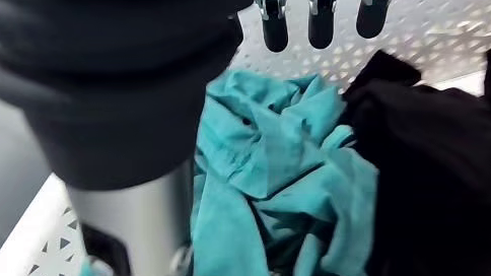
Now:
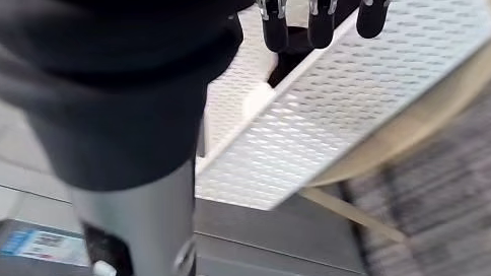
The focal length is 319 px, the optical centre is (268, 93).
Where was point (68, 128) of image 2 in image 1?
on the gripper
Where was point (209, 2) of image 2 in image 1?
on the gripper
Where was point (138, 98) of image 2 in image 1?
on the gripper
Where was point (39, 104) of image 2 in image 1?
on the gripper
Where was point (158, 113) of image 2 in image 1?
on the gripper
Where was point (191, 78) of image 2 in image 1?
on the gripper
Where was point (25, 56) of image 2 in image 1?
on the gripper
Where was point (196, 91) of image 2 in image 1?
on the gripper
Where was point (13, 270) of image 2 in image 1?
out of view
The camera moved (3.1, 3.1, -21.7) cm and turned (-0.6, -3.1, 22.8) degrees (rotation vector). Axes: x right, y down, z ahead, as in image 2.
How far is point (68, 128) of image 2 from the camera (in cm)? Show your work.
Match in image 1: it moves with the camera, so can't triangulate
Depth by eye ≈ 6.1 cm
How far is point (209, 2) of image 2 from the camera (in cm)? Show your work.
Match in image 1: it moves with the camera, so can't triangulate
Depth by eye ≈ 5.7 cm
